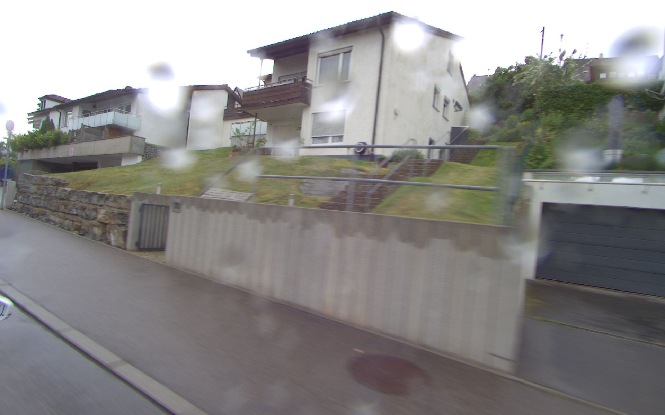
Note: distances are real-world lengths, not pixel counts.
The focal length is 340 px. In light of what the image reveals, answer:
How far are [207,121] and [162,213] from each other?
968 inches

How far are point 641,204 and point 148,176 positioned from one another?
47.4ft

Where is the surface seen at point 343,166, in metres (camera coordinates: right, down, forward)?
(0.29, -1.50, 10.61)

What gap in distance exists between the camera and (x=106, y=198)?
8796mm

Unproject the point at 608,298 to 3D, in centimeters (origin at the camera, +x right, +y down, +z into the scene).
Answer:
(631, 181, 787)

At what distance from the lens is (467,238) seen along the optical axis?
12.7ft

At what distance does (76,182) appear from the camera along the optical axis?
1208cm

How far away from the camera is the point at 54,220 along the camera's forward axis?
10.5m

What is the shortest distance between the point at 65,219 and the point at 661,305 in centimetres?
1564

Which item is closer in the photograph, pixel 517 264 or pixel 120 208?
pixel 517 264

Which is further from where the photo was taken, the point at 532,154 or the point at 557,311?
the point at 532,154

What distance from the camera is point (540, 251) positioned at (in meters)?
9.80

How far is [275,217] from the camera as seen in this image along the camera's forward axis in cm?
536

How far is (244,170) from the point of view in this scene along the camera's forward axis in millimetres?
10659

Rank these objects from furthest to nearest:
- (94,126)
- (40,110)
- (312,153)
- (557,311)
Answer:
(40,110) → (94,126) → (312,153) → (557,311)

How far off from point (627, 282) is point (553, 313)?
4934 millimetres

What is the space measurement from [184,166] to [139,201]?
20.2ft

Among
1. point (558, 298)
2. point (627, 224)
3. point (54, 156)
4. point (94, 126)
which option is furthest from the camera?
point (94, 126)

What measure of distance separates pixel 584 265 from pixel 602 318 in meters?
3.97

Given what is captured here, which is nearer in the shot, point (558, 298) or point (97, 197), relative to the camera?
point (558, 298)

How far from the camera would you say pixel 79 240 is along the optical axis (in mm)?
8179

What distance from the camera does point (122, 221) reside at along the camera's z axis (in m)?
7.93

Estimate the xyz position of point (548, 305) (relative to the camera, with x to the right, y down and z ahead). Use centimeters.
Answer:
(408, 162, 650)
